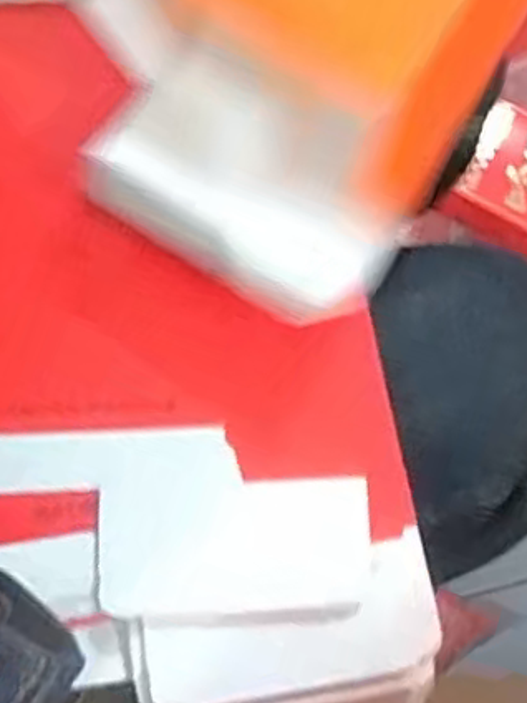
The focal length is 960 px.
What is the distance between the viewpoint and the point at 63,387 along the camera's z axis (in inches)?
13.32

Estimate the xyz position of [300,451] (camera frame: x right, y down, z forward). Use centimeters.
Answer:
(1.3, 3.5, 33.6)

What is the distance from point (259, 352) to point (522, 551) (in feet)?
1.612

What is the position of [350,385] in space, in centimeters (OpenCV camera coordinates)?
(3.1, 1.2, 33.8)

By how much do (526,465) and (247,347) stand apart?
0.414 feet

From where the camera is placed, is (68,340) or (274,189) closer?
(274,189)

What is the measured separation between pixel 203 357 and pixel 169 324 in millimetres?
17

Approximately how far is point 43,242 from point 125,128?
6.2cm

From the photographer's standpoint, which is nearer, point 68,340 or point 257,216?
point 257,216

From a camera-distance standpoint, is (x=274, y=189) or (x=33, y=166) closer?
(x=274, y=189)

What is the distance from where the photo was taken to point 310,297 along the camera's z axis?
11.62 inches

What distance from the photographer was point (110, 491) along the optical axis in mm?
333

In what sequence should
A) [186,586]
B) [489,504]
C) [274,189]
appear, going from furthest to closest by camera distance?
[489,504]
[186,586]
[274,189]

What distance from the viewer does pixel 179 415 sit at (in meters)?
0.339

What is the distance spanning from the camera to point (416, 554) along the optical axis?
328mm

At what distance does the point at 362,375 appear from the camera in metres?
0.338

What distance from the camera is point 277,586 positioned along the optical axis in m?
0.322

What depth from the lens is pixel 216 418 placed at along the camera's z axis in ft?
1.110

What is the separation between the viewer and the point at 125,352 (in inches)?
13.41

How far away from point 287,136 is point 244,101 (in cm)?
1.8

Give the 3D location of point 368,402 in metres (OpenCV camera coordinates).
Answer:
(0.037, 0.018, 0.338)

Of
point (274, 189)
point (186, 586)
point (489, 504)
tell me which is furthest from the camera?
point (489, 504)

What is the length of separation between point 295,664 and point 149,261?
14.6 cm
